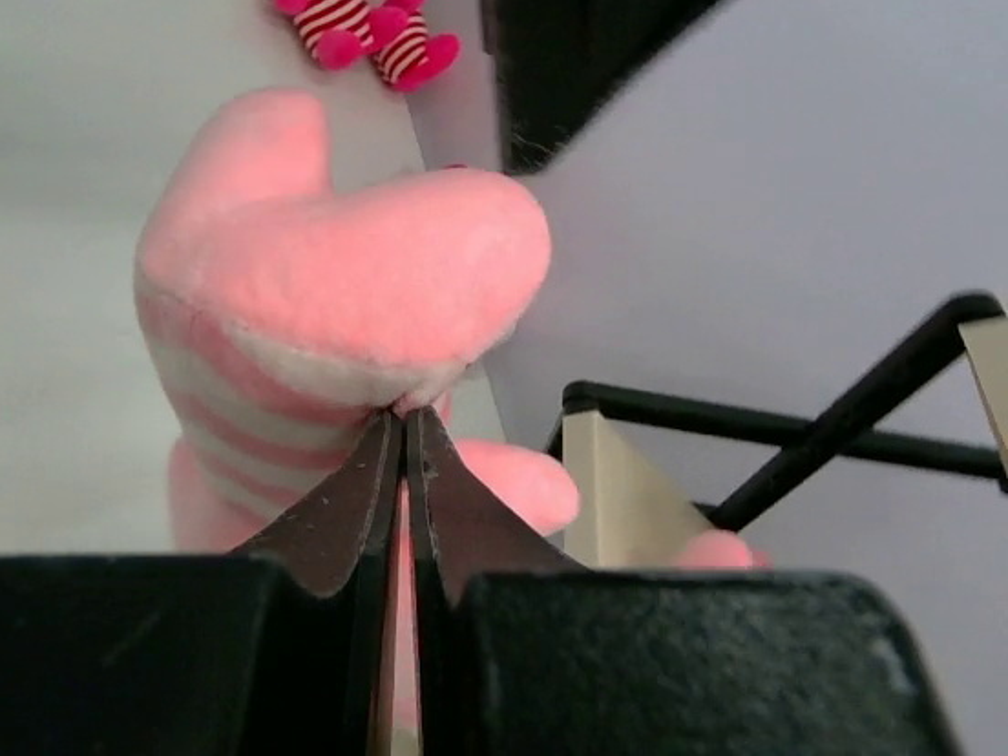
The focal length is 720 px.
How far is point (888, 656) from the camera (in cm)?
3.2
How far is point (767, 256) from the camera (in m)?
0.664
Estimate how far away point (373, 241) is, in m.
0.134
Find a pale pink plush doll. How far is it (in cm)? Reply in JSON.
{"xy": [300, 307], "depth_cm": 13.1}
